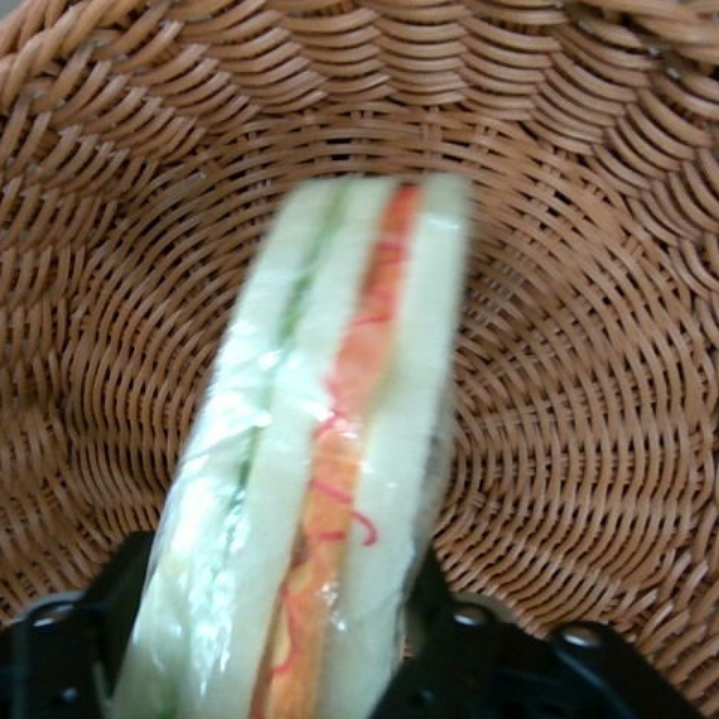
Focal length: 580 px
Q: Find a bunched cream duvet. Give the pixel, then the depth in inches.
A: Not in view.
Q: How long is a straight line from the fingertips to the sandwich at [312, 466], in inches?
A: 1.9 in.
